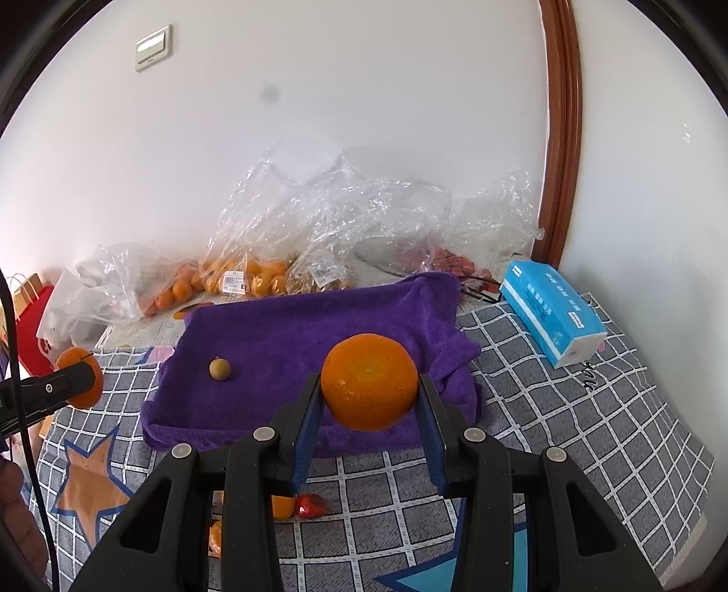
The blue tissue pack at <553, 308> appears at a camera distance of 28.5 cm.
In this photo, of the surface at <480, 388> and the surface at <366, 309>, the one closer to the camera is the surface at <480, 388>.
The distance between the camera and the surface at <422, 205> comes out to 32.4 cm.
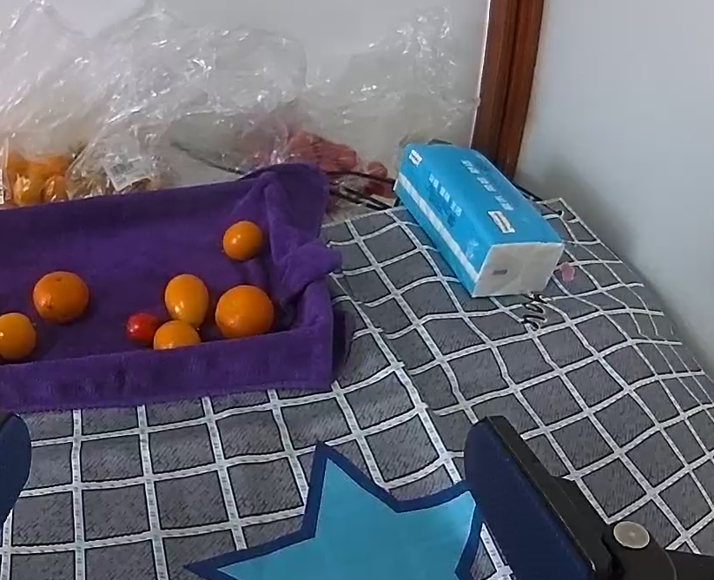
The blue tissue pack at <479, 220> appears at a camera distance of 41.5 cm.
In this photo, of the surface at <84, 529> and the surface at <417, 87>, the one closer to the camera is the surface at <84, 529>.
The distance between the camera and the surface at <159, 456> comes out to 28.8 cm.
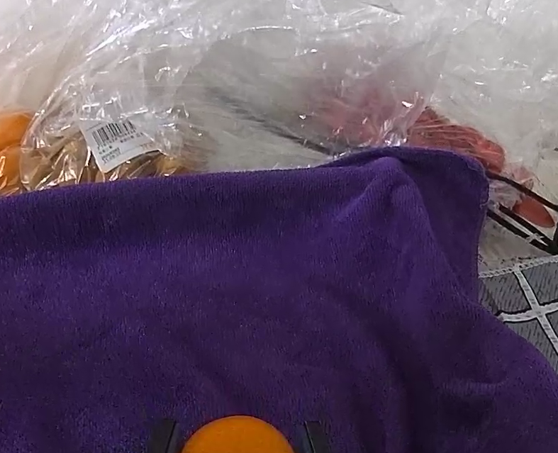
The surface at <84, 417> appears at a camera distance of 13.0 cm.
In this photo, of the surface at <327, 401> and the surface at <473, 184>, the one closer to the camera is the surface at <327, 401>.
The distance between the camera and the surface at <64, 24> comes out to 23.7 cm.
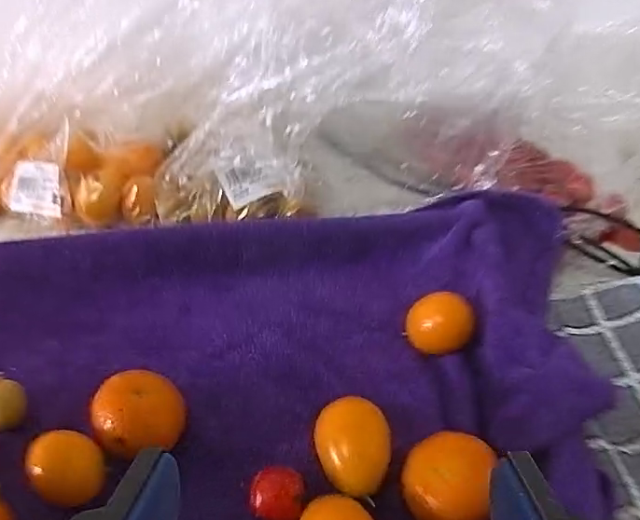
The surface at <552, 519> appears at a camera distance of 8.2 cm.
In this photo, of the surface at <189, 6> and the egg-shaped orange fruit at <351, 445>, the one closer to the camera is the egg-shaped orange fruit at <351, 445>.
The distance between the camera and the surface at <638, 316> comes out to 30.3 cm.
